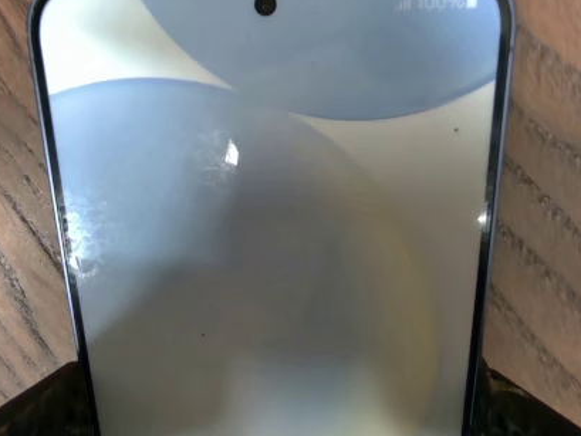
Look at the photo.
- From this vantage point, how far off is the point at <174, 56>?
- About 72 mm.
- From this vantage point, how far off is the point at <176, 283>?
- About 82 mm.
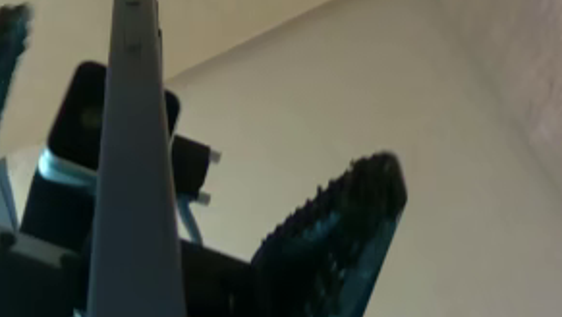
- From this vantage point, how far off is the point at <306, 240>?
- About 166 mm.
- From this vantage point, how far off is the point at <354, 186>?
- About 148 mm.
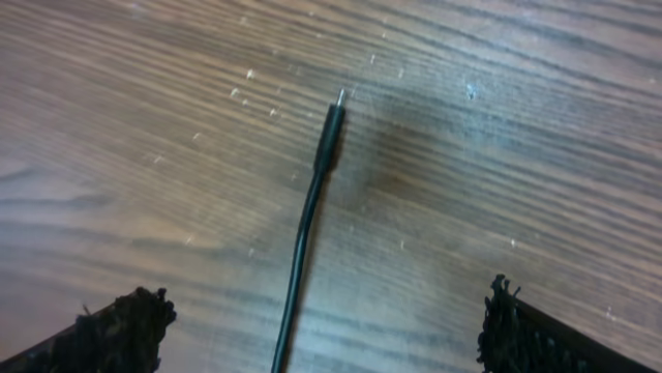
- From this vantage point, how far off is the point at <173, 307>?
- About 173 mm.
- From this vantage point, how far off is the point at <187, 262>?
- About 168 mm.
